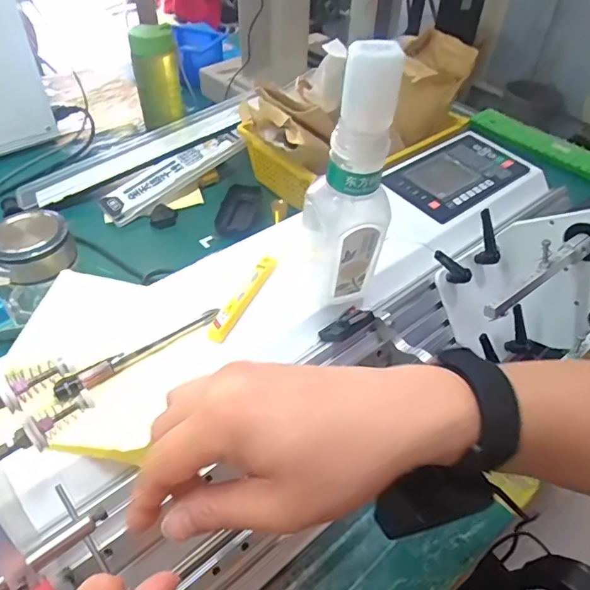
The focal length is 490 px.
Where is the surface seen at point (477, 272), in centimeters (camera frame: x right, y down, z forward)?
(18.5, -2.3, 49.3)

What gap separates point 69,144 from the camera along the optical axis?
86.6cm

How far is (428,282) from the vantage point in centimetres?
47.1

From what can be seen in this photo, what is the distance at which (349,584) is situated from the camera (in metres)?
0.398

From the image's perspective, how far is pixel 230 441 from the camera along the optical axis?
0.217 metres

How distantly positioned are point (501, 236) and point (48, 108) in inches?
29.07

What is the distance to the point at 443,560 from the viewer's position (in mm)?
412

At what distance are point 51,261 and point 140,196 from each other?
1.034 ft

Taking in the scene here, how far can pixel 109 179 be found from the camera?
0.749 meters

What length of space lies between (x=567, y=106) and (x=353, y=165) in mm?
2043

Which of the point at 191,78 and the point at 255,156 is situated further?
the point at 191,78

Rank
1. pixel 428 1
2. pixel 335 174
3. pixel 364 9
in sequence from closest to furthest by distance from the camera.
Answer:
pixel 335 174, pixel 364 9, pixel 428 1

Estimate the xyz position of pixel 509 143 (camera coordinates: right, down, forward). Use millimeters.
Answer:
(394, -278, 892)

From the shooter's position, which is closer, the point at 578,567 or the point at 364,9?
the point at 364,9

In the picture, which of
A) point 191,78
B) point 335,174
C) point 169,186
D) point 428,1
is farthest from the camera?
point 428,1

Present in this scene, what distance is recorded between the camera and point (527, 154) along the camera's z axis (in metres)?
0.879

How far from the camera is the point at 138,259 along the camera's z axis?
2.193ft

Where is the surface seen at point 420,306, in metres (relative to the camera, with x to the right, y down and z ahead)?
(0.124, 0.011, 0.480)

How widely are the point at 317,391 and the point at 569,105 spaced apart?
85.65 inches

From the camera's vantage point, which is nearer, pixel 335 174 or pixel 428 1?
pixel 335 174

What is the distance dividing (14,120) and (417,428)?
2.758 ft

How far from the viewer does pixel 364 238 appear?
1.220ft

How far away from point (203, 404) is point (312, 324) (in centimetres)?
21.1
